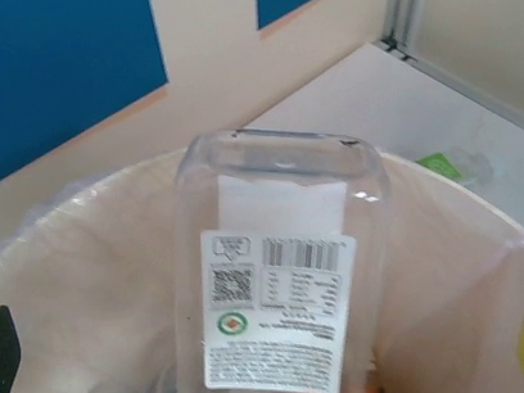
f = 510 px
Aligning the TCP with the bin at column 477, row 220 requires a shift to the right.
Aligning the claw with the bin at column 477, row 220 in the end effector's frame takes 0.091 meters right and 0.050 meters down.
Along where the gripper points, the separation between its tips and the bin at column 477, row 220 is 0.109 meters.
